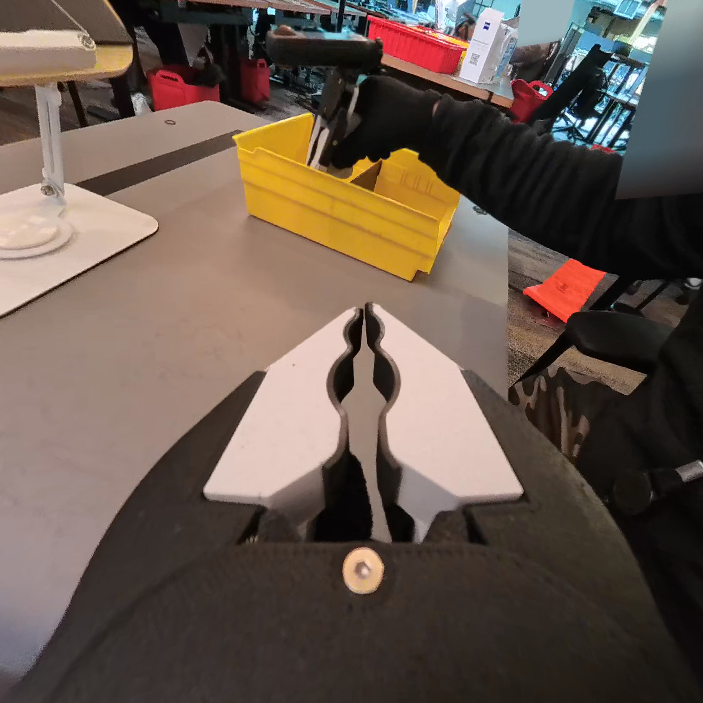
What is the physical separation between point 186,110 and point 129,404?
2.405 feet

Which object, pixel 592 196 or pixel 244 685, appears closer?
pixel 244 685

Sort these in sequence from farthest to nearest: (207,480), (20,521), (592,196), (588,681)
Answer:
(592,196)
(20,521)
(207,480)
(588,681)

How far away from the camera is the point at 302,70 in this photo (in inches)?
150.22

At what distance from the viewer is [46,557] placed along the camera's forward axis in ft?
0.68

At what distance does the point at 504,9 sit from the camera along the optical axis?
445.0 cm

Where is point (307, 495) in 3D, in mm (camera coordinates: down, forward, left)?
(30, 69, 9)

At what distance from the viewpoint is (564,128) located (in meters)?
4.75

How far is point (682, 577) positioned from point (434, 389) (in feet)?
0.78

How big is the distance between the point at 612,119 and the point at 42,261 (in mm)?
6593

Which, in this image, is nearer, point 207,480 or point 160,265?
point 207,480

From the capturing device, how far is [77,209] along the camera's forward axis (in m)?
0.42

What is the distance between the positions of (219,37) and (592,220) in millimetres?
3464

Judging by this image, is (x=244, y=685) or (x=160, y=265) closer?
(x=244, y=685)

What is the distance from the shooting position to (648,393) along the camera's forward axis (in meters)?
0.27

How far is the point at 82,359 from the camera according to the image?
0.965 feet

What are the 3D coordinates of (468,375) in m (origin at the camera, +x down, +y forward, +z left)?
(0.007, 0.092, -0.034)

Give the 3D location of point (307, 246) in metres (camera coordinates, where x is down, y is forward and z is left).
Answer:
(-0.151, 0.471, 0.059)

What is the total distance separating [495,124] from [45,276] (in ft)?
1.66

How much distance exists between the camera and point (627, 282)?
56.4 centimetres

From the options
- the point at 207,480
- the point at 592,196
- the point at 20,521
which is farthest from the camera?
the point at 592,196

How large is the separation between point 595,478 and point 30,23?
607 millimetres

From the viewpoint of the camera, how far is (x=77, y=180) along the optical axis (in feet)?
1.52
